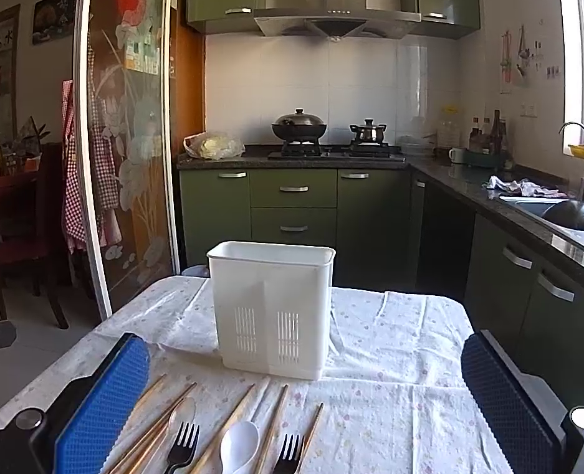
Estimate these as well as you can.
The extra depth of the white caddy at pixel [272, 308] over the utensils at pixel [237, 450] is 0.09 metres.
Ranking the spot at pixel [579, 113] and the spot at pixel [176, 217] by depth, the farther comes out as the spot at pixel [176, 217].
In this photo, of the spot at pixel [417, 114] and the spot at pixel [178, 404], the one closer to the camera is the spot at pixel [178, 404].
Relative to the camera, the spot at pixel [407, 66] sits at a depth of 2.32 metres.
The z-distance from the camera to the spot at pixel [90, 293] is 2.13 metres.
